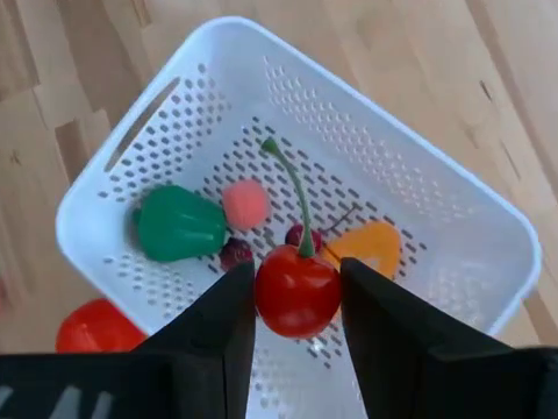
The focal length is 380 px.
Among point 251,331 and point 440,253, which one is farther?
point 440,253

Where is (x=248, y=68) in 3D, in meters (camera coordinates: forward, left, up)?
(0.220, 0.018, 0.083)

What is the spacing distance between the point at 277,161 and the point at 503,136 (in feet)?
0.49

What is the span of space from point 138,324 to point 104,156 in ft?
0.28

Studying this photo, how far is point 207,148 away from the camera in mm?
259

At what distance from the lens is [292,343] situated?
252mm

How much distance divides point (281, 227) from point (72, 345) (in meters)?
0.15

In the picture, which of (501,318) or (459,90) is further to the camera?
(459,90)

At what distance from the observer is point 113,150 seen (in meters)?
0.19

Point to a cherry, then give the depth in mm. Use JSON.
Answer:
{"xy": [297, 291], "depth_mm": 101}

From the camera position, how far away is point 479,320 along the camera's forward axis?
0.576 feet

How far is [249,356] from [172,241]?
0.502 feet

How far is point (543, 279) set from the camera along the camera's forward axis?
0.795ft

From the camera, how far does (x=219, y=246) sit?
0.777ft

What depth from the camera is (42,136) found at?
0.28 metres

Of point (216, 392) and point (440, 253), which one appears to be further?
point (440, 253)

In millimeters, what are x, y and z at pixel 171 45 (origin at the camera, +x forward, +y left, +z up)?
(281, 81, 123)

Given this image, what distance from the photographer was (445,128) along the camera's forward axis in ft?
0.84
